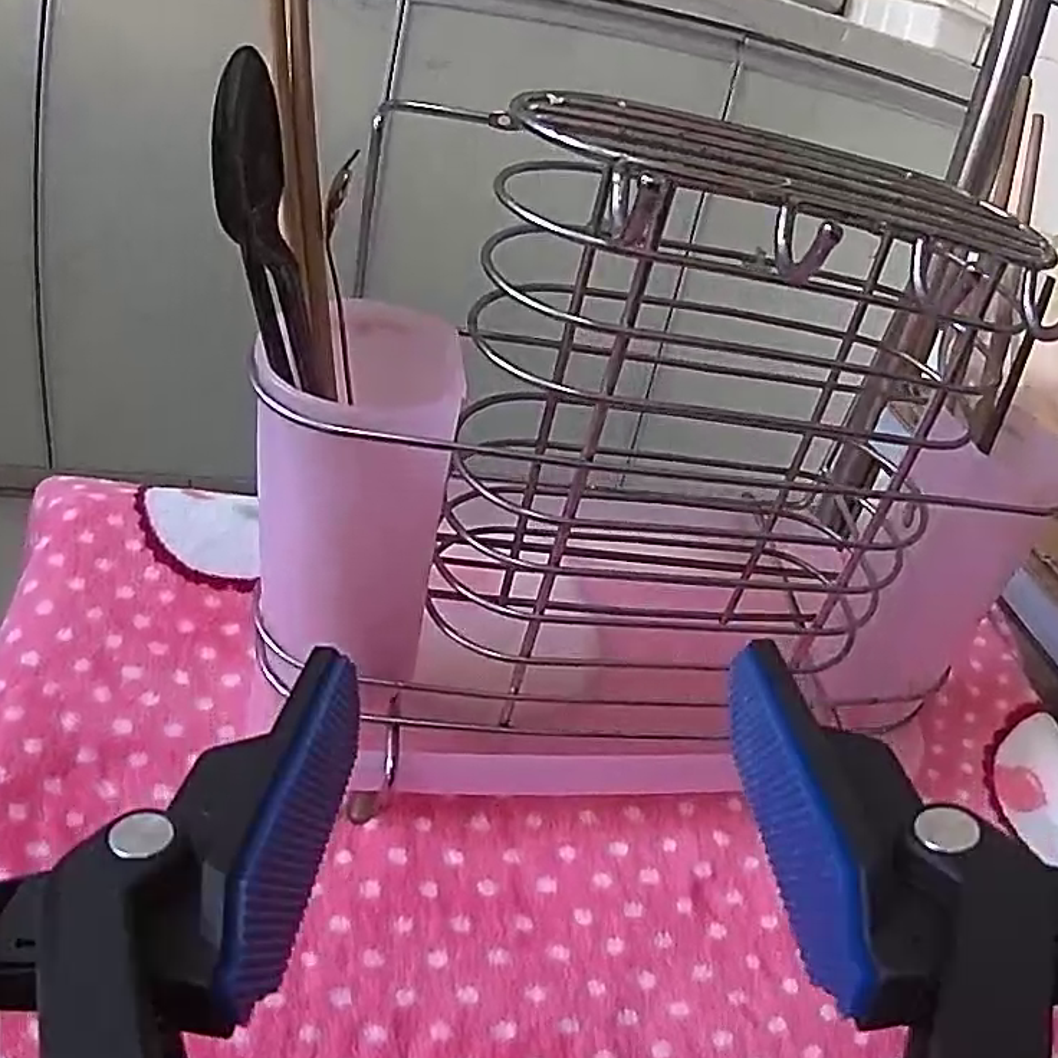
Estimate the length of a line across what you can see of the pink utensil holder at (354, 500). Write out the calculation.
Real size ≈ 5.3 cm
Edge pixels: (256, 469), (441, 503)
Apparent size = √((441 − 256)² + (503 − 469)²) = 188 px
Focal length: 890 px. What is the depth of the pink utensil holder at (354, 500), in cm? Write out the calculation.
Depth = focal length × real size / apparent size = 890 × 5.3 / 188 = 25.1 cm
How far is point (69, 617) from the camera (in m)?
0.32
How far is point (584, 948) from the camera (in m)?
0.27
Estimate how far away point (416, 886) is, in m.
0.28
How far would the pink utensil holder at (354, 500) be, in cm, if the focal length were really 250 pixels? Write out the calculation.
Depth = focal length × real size / apparent size = 250 × 5.3 / 188 = 7.0 cm
